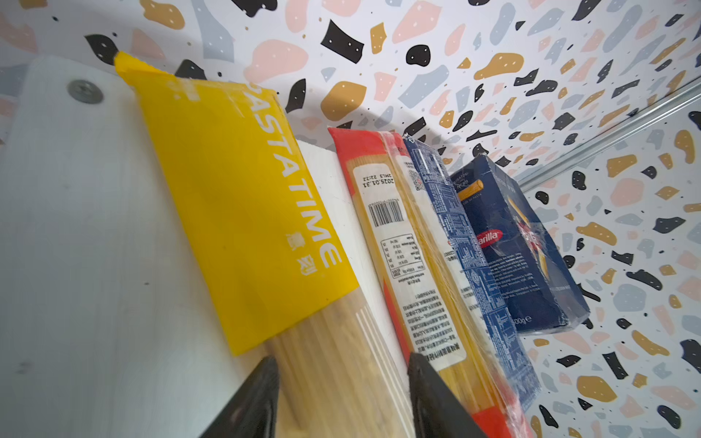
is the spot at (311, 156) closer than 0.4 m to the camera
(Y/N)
Y
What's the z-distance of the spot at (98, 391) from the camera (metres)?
approx. 0.09 m
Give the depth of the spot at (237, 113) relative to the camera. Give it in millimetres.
approx. 139 mm
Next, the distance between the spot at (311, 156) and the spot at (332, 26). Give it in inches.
approx. 6 in
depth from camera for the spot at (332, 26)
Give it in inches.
approx. 10 in
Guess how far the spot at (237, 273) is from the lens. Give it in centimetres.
approx. 12 cm
